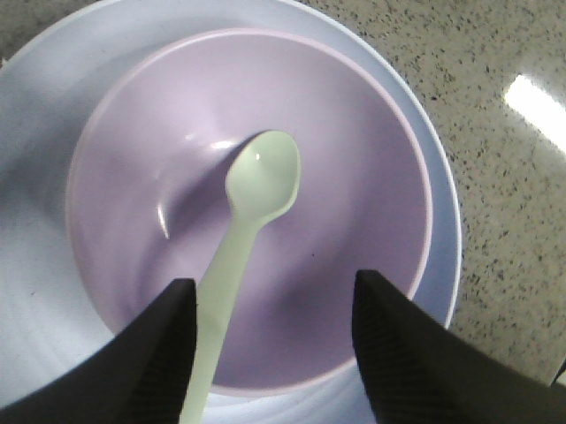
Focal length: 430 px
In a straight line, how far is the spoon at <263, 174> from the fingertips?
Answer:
The spoon at <263, 174> is located 8.8 centimetres from the end effector's fingertips.
